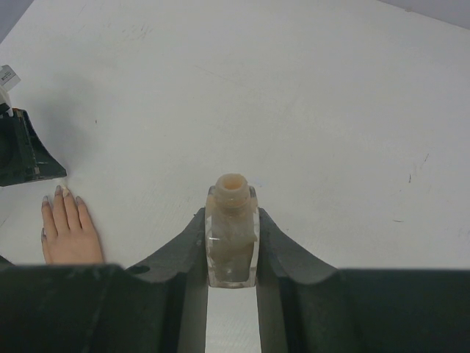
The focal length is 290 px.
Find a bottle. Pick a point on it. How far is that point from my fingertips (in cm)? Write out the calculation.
Where the fingertips would meet: pixel (233, 214), depth ≈ 14.9 cm
Bottle: pixel (232, 213), depth ≈ 11.1 cm
Forward = object depth − fingertip depth = 11.1 − 14.9 = -3.8 cm
Right of the fingertips ≈ 0.0 cm
Down from the fingertips ≈ -0.5 cm
Straight-line distance = √(forward² + right² + down²) = √((-3.8)² + 0.0² + (-0.5)²) = 3.8 cm
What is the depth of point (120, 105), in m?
0.513
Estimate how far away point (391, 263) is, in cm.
40.2
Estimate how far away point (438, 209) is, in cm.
41.2
